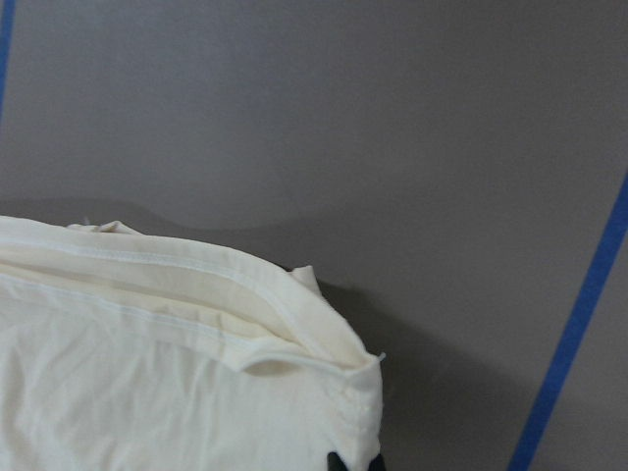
Question: distance from camera to the spot at pixel [413, 168]?
Answer: 24.9 cm

Question: Let me check the distance from the spot at pixel [112, 259] to the spot at pixel [207, 26].
Answer: 15.2 cm

Question: Taking 59 cm as the threshold, is the spot at pixel [207, 26] beyond it from the camera? True or false?
Answer: False

Question: how far is it the spot at pixel [413, 168] to the spot at pixel [132, 132]
Answer: 17.7 cm

Question: What is the depth value of the spot at pixel [132, 132]?
Answer: 28.9 cm

Question: What's the camera's distance to the spot at pixel [53, 401]?
Answer: 30.6 cm

Question: I'm wondering how far the spot at pixel [249, 90] is from the spot at pixel [53, 401].
Answer: 24.4 cm

